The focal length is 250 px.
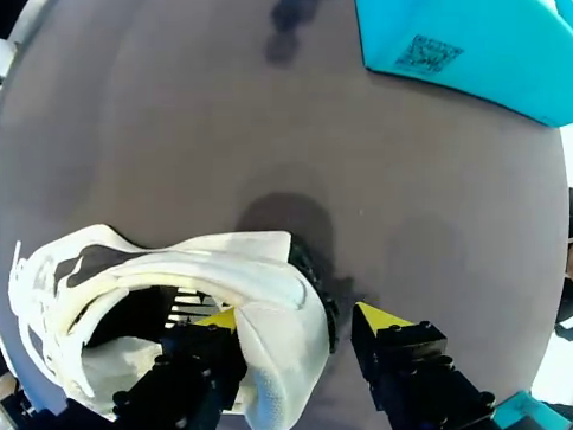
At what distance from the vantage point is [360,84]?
0.18 metres

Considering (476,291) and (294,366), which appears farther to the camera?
(476,291)

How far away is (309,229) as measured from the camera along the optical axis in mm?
176

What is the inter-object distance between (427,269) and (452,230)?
1.59 inches

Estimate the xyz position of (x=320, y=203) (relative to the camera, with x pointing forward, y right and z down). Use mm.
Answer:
(176, 24, -8)

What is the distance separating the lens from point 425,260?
0.578 ft

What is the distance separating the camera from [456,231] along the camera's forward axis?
176 mm

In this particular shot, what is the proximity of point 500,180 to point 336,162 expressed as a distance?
6.78 inches

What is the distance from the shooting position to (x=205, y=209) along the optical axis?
175mm

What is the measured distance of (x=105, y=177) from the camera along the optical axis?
0.571 feet

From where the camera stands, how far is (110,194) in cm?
17.4

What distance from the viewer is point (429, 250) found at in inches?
6.94

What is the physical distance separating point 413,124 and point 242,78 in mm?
144

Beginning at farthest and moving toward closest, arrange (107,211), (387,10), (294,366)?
(107,211) > (387,10) > (294,366)

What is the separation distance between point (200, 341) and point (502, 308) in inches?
11.20

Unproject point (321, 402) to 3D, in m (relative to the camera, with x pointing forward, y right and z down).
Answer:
(0.176, 0.028, 0.168)

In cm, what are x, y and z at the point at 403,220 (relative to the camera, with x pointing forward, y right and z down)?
(17.6, 8.9, 0.5)

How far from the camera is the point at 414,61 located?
0.477 feet

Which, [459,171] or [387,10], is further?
[459,171]

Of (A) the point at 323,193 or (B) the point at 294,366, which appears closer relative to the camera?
(B) the point at 294,366

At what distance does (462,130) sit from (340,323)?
0.20 m

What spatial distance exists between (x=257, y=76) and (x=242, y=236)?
0.407 feet

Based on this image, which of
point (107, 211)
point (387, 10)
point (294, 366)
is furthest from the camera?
point (107, 211)
